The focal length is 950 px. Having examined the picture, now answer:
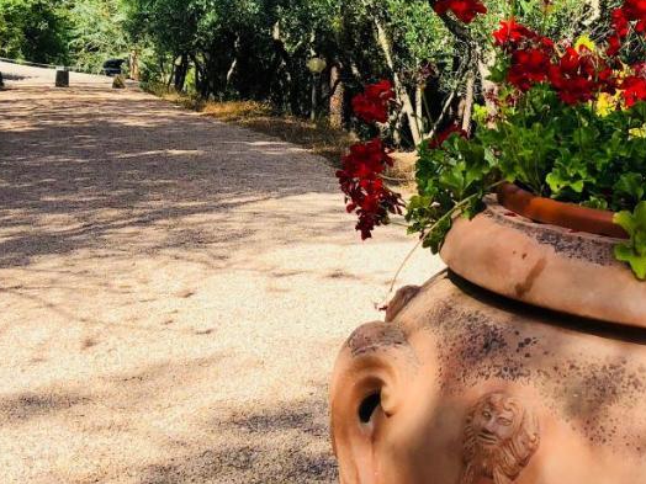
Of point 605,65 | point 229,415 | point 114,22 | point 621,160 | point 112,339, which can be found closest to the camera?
point 621,160

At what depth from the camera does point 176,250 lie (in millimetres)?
8145

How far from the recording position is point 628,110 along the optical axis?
2.28 m

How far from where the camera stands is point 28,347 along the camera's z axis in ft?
18.9

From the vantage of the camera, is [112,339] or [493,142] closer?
[493,142]

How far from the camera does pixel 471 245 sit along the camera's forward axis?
2021 millimetres

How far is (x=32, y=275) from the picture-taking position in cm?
728

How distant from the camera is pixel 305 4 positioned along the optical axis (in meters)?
17.7

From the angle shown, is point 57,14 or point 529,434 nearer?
point 529,434

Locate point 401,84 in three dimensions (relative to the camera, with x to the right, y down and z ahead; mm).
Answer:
(1262, -2522, 14980)

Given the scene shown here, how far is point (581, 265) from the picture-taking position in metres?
1.77

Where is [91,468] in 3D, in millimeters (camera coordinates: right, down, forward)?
(-946, 943, 4225)

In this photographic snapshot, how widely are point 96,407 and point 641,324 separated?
3674mm

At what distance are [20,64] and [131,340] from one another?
3376cm

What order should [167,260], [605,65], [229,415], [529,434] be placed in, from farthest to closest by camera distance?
[167,260]
[229,415]
[605,65]
[529,434]

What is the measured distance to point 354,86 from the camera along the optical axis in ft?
62.7

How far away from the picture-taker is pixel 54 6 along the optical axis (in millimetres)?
41435

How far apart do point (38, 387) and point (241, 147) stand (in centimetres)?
965

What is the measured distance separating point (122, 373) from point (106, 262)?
2432 mm

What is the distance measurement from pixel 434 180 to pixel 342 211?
24.4 feet

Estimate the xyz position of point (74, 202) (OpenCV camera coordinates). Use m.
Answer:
(-2.46, -0.42, 10.03)

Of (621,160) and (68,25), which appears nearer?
(621,160)

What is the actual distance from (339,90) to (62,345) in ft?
44.7
